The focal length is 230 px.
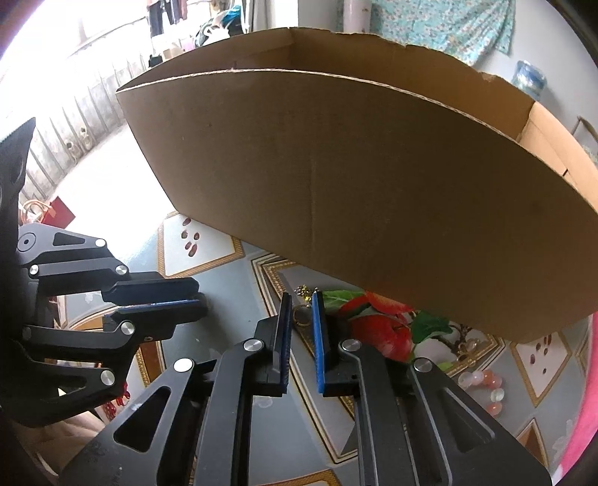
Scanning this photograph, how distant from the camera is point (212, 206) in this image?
12.4 cm

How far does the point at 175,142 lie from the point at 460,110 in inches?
10.12

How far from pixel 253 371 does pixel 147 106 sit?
4.58 inches

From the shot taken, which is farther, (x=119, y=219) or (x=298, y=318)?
(x=119, y=219)

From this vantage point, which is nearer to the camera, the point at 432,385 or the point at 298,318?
the point at 432,385

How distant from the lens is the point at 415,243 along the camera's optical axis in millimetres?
75

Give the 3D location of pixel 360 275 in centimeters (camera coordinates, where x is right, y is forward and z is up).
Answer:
(2.8, 11.5, -1.5)

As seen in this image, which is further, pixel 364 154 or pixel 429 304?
pixel 429 304

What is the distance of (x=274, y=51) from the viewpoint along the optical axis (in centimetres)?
17.5

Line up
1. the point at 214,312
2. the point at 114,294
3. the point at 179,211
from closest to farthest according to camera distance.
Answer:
the point at 114,294 → the point at 214,312 → the point at 179,211

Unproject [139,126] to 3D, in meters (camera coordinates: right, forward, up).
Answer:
(-0.087, 0.086, 0.063)

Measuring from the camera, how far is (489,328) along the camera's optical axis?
0.332 feet

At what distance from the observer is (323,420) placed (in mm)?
91

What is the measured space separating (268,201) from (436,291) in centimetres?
8.8

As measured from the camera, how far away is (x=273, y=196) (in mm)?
90

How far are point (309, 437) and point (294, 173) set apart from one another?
0.121 meters

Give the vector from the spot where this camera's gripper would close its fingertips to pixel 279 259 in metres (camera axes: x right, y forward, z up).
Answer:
(-0.017, 0.012, 0.028)

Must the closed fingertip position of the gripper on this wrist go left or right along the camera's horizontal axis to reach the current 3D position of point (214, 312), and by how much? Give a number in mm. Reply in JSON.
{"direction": "left", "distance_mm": 54}

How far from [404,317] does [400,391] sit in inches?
2.44

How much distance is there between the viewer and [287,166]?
7.2cm

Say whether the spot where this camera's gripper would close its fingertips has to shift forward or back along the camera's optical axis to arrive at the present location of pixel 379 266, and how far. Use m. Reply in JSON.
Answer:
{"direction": "back", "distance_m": 0.029}

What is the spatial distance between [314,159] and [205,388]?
82 millimetres

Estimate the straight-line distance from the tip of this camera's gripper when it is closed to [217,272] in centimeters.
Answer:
6.0

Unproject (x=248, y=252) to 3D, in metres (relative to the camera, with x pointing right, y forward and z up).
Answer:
(-0.036, 0.144, -0.004)

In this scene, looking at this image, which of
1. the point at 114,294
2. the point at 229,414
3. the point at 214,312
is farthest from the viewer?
the point at 214,312

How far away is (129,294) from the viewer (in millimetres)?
94

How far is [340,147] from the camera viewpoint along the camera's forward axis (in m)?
0.057
